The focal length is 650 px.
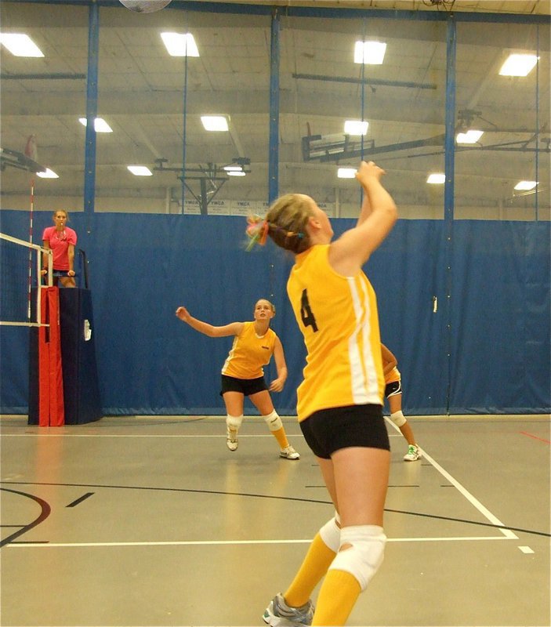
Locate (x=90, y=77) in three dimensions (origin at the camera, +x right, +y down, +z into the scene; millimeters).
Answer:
(-3190, -4075, 11125)

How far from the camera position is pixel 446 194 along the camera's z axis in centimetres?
1102

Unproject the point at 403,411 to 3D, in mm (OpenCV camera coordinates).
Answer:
(2099, 1616, 10602)

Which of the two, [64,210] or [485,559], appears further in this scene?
[64,210]

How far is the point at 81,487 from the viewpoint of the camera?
219 inches

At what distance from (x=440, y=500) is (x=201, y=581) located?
2433 millimetres

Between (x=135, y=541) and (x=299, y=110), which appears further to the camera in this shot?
(x=299, y=110)

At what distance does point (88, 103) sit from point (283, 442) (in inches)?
288

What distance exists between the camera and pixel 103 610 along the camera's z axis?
3.00 metres

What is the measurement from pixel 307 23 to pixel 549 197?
519 cm

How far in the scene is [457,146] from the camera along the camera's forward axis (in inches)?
441

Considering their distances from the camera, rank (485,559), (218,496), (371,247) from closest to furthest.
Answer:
1. (371,247)
2. (485,559)
3. (218,496)

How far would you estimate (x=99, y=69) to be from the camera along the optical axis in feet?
36.7

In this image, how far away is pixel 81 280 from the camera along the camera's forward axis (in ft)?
34.9

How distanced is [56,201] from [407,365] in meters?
6.46

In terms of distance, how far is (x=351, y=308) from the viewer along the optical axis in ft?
7.26

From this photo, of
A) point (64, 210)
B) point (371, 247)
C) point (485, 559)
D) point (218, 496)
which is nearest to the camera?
point (371, 247)

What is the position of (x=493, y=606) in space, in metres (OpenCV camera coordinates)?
(1.02, 1.38, 3.03)

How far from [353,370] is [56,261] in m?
8.54

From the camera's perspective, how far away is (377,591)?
3.22m

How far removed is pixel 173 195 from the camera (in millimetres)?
10922

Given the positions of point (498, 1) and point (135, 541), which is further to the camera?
point (498, 1)

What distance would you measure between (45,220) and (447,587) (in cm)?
909
